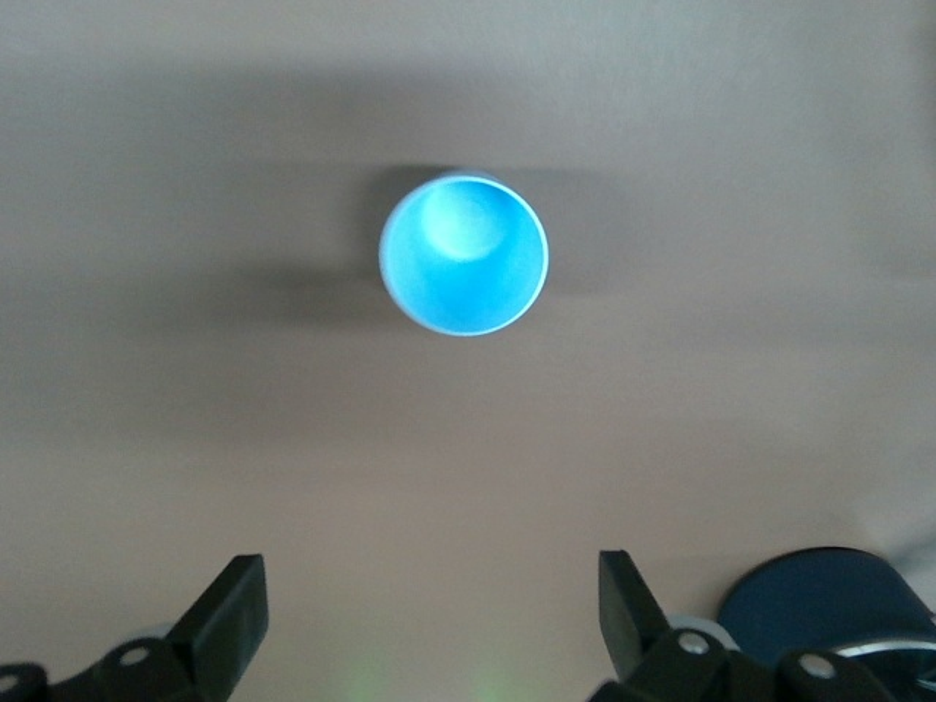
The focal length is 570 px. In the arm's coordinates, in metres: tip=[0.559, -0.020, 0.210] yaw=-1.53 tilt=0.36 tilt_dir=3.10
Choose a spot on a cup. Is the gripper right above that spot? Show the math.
Cup: pixel (462, 242)
Spot straight below the gripper: (461, 292)
Error right in the picture ≈ 0.001 m
Error up in the picture ≈ 0.032 m
Picture right, in the arm's axes = (cos(yaw), sin(yaw)) = (cos(-1.53), sin(-1.53)) = (0.041, -0.999)
Picture up, in the arm's axes = (-sin(yaw), cos(yaw)) = (0.999, 0.041)
Move = error right × picture right + error up × picture up = 0.001 × (0.041, -0.999) + 0.032 × (0.999, 0.041) = (0.032, 0.000) m
New position = tip + move = (0.559, -0.020) + (0.032, 0.000) = (0.591, -0.020) m
Length of the move = √(0.032² + 0.000²) = 0.032 m
Lined up (within 0.02 m)? 0.032 ≥ 0.02, so no
